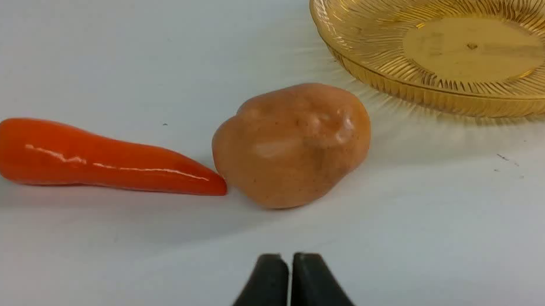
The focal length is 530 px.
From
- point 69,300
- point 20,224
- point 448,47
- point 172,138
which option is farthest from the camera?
point 448,47

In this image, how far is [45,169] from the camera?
30.4 centimetres

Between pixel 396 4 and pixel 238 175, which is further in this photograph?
pixel 396 4

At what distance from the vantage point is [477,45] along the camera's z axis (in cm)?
41.5

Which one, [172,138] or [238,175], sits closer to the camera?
[238,175]

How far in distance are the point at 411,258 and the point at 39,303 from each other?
0.620 ft

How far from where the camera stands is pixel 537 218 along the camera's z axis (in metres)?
0.28

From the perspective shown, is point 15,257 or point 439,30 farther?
point 439,30

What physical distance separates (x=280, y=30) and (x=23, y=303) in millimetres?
301

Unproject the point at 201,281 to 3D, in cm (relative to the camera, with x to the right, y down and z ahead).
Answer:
(-3.6, 6.6, 26.9)

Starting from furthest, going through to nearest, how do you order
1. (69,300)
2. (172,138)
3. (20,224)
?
(172,138) → (20,224) → (69,300)

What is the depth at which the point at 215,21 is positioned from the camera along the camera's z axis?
1.605 feet

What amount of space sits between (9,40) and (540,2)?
463 millimetres

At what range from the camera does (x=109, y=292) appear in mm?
270

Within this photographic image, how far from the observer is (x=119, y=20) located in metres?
0.50

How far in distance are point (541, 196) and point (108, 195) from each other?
250 millimetres

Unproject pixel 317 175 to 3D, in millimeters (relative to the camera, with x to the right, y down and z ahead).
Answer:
(23, 11, 272)

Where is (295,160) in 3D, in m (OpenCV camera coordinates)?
(0.012, 0.004, 0.263)

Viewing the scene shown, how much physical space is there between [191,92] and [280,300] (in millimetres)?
326

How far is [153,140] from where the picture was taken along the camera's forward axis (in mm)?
362

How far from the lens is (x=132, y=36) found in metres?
0.48

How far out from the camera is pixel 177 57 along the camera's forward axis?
0.44 meters

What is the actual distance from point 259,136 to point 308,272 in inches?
6.37
